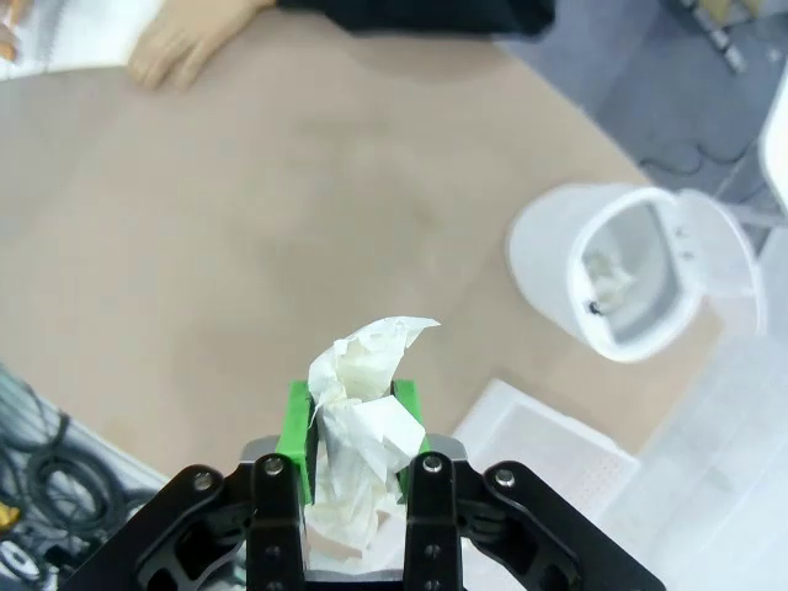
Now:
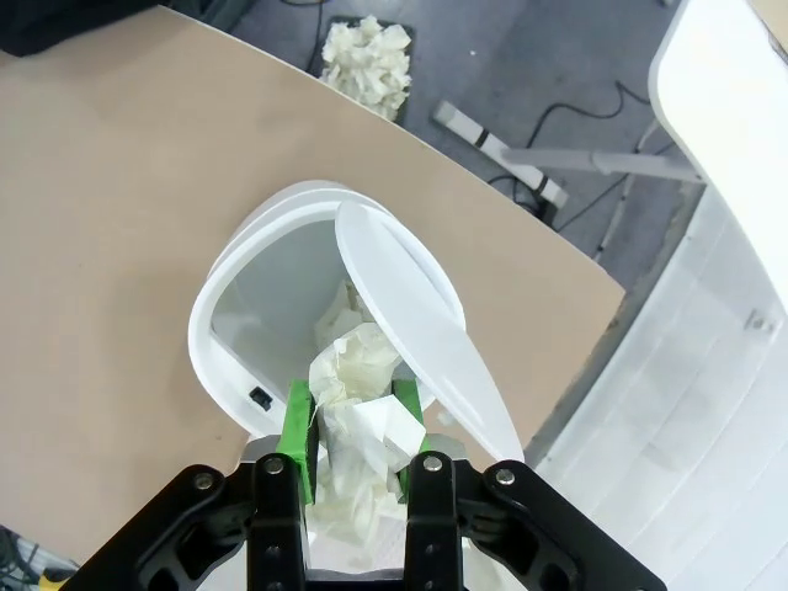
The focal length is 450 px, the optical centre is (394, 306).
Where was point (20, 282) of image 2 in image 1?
[322, 221]
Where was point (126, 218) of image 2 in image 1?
[443, 185]
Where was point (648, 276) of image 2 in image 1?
hidden
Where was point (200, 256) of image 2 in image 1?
[495, 225]
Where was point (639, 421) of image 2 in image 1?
[703, 449]
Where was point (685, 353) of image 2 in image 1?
[745, 388]
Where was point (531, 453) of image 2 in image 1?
hidden
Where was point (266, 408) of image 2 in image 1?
[598, 315]
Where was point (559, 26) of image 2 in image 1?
[650, 88]
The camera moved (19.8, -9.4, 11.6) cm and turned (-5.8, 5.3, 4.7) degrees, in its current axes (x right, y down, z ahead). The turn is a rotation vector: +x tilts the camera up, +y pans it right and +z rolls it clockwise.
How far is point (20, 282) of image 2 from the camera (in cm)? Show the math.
Same point in image 1: (322, 221)
Lens distortion: too large to triangulate
Estimated depth ≈ 28.0 cm
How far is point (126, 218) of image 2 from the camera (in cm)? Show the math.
Same point in image 1: (443, 185)
Lens distortion: too large to triangulate
Estimated depth ≈ 29.1 cm
